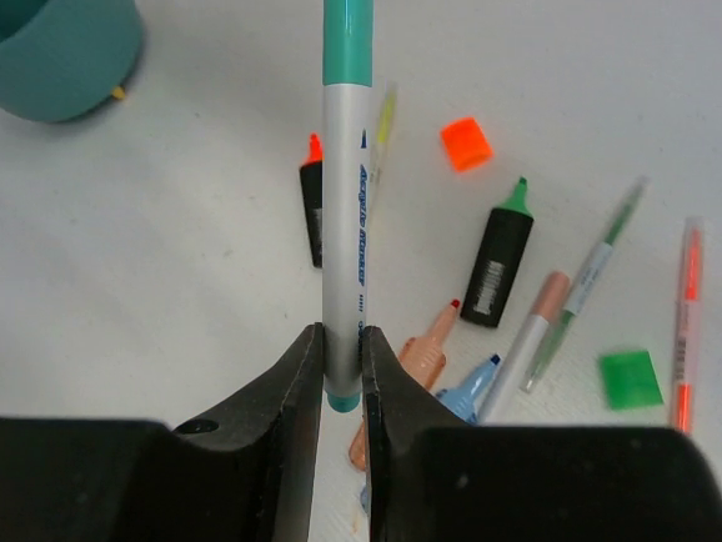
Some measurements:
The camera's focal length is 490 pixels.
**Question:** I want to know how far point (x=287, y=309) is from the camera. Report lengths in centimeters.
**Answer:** I'd say 33.2 centimeters.

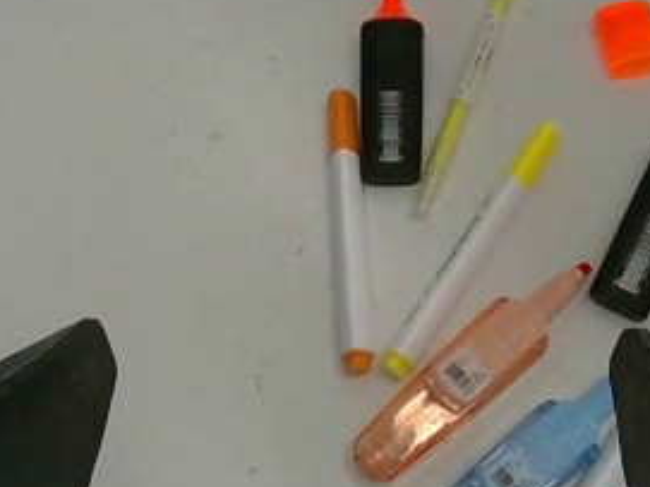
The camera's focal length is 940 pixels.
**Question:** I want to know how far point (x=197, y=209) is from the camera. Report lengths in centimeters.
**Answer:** I'd say 39.6 centimeters.

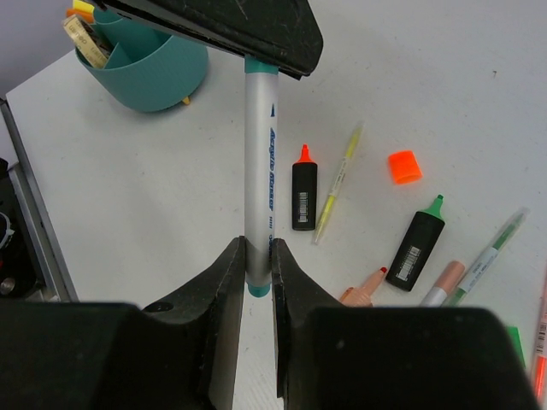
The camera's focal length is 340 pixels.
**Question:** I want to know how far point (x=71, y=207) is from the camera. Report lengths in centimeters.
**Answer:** I'd say 43.1 centimeters.

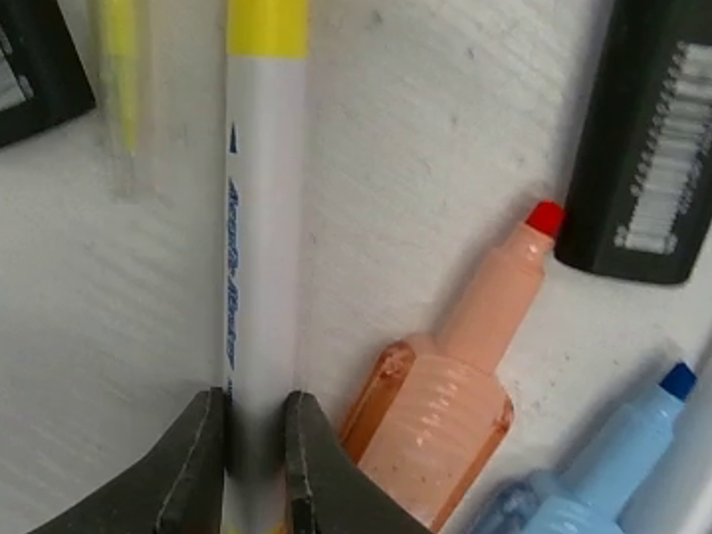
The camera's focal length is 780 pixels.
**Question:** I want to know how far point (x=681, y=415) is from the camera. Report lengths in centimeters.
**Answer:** I'd say 15.0 centimeters.

